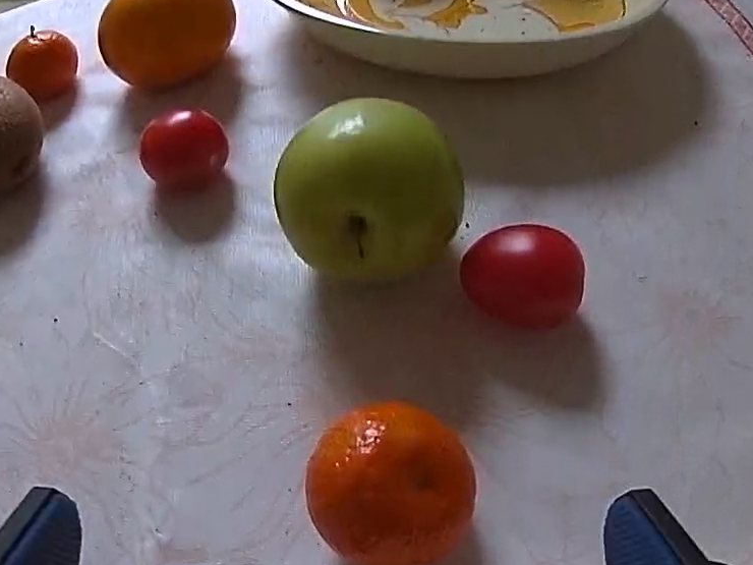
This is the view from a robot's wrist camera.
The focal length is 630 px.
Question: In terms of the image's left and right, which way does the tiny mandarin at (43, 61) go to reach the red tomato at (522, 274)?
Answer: right

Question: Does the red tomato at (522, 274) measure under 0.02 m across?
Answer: nope

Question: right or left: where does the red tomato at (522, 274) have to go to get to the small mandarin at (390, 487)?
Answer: left

